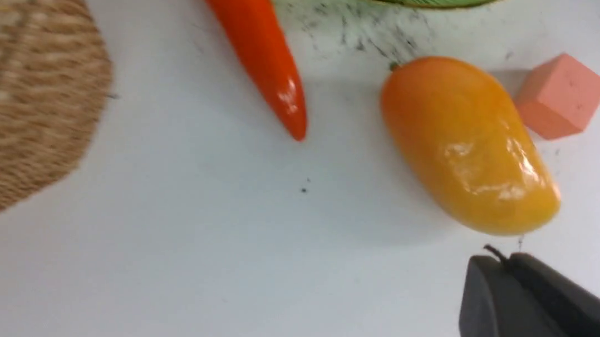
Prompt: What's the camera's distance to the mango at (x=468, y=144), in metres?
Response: 0.246

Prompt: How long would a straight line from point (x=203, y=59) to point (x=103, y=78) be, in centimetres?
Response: 6.4

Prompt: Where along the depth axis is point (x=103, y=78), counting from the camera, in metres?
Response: 0.271

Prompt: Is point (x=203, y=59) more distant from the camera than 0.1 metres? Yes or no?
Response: Yes

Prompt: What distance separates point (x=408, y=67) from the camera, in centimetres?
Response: 27.1

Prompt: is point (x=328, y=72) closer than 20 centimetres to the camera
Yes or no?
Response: No

